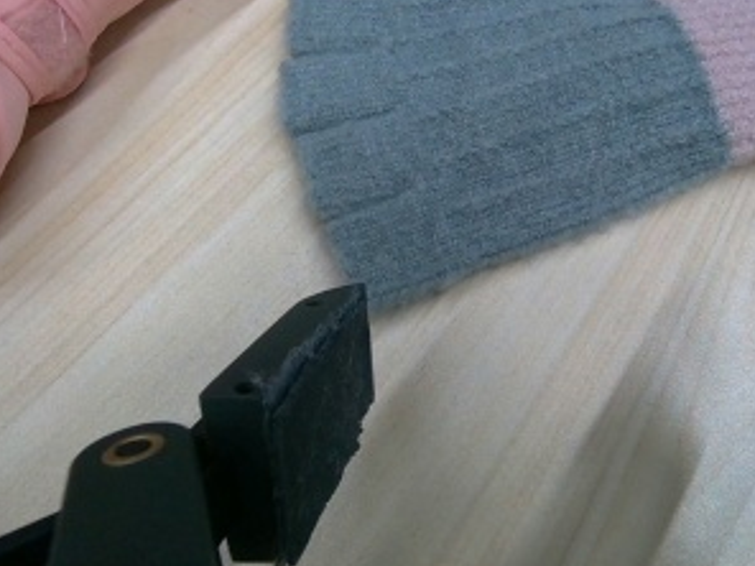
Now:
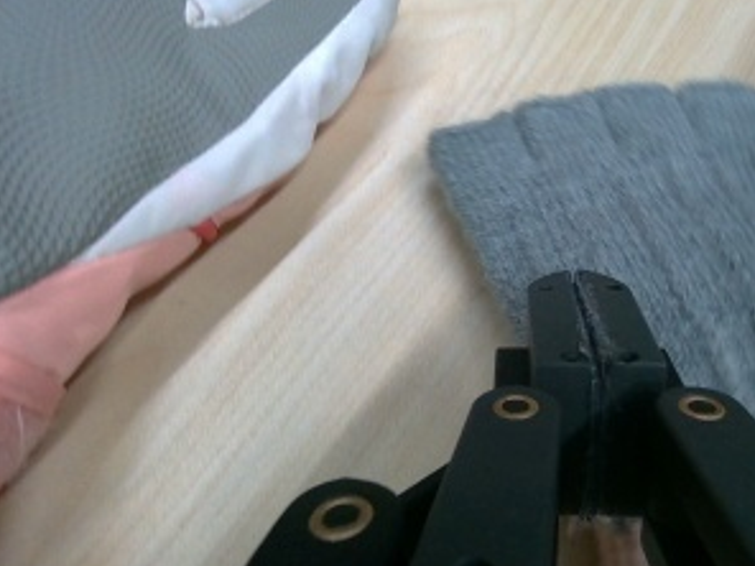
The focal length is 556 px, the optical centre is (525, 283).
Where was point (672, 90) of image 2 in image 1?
out of view
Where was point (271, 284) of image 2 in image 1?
[261, 1]
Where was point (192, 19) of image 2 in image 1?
out of view
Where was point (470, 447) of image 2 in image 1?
on the gripper
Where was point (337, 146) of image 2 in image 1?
out of view
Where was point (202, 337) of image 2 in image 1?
[205, 33]
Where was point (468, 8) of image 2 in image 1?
out of view
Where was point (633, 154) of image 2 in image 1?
out of view
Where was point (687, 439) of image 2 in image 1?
on the gripper
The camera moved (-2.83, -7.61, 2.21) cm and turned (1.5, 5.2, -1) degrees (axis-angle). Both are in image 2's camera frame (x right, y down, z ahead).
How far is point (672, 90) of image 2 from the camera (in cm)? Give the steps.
Same point in image 1: out of view, so can't triangulate
Depth ≈ 17.1 cm
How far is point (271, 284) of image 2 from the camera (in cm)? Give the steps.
Same point in image 1: (261, 1)
Lens distortion: small
Corrected for the turn = (261, 1) rotated by (-1.5, -5.2, 1) degrees = (205, 1)
Parallax in y = 1 - 284 = -283 px
Pixels from centre = 1 - 283 = -282 px
Depth = (focal length × move down - pixels from centre × move ahead) / parallax = (556 × (-7.61) - (-282) × 2.21) / (-283) = (-4231.16 - (-623.22)) / (-283) = -3607.94 / (-283) = 12.7 cm
